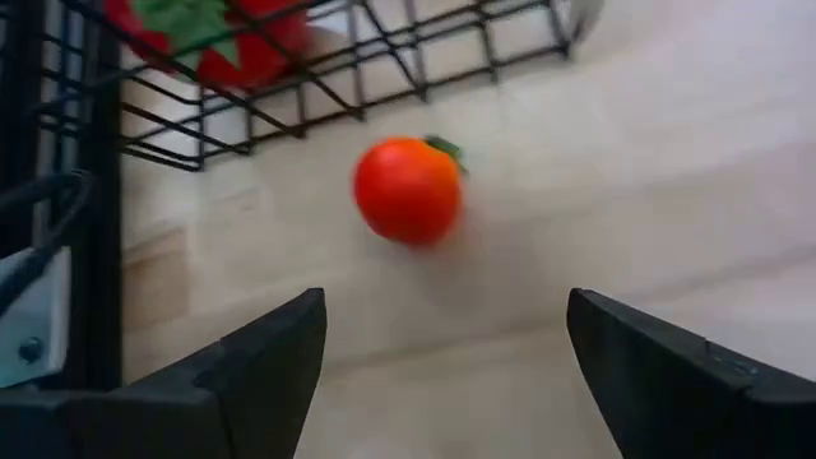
What distance along the pointing axis separates the jaws from the tomato at <406, 174> (m)?
0.019 m.
Distance and direction, both horizontal and vertical, from the gripper's aim to the tomato at <406, 174>?
[A] 0.012 m left, 0.031 m down
[B] 0.012 m left, 0.031 m up
B
